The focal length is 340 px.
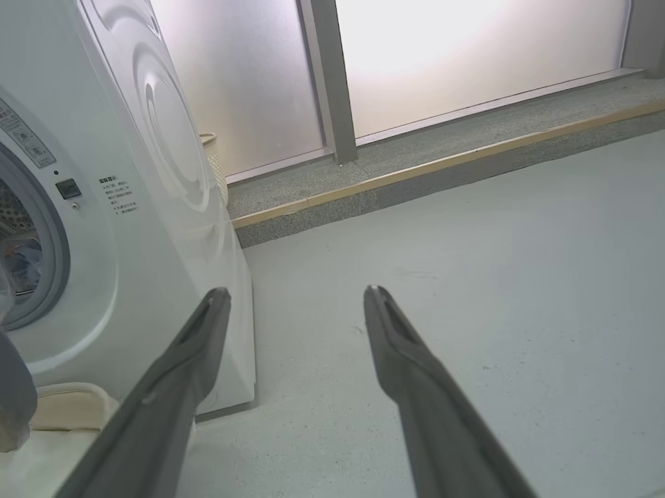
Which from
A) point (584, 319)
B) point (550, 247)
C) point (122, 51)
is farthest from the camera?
point (550, 247)

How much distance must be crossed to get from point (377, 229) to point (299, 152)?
19.80 inches

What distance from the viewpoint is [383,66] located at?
129.9 cm

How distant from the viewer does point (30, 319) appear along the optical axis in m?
0.454

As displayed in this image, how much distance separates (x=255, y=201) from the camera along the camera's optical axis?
47.69 inches

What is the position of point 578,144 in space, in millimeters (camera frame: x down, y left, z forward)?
(-373, -875, 1281)

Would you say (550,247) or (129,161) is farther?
(550,247)

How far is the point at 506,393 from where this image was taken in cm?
59.1

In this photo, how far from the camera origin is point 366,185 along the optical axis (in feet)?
3.916

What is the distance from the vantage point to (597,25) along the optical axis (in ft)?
4.629

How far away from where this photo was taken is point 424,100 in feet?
4.623

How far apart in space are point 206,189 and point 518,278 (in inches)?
28.77

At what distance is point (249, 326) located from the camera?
775 mm

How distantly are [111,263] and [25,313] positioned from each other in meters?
0.167

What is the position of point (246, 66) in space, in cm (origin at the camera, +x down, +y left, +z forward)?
(-64.7, 30.7, 116.4)

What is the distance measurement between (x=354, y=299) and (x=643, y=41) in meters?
1.541

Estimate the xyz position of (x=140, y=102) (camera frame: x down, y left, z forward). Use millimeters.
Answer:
(-198, 257, 426)

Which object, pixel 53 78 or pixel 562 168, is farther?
pixel 562 168

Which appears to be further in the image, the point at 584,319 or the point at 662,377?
the point at 584,319

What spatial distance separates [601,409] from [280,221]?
3.054 ft

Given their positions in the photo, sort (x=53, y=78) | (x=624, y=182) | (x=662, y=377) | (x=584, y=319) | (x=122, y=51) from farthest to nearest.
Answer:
(x=624, y=182)
(x=584, y=319)
(x=662, y=377)
(x=122, y=51)
(x=53, y=78)

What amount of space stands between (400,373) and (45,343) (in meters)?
0.619

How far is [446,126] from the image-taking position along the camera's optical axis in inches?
58.27
